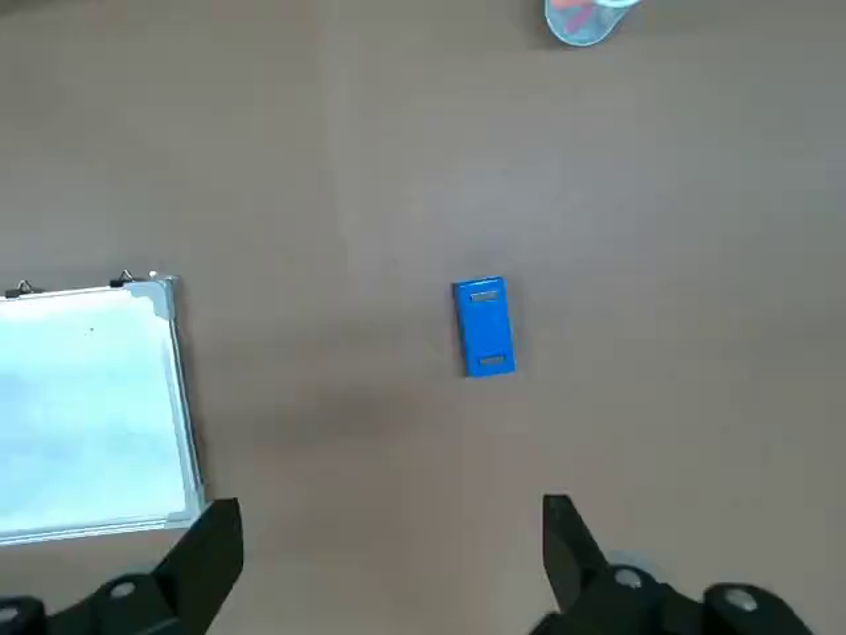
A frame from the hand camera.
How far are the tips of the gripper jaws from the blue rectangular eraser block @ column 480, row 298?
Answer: About 420 mm from the blue rectangular eraser block @ column 480, row 298.
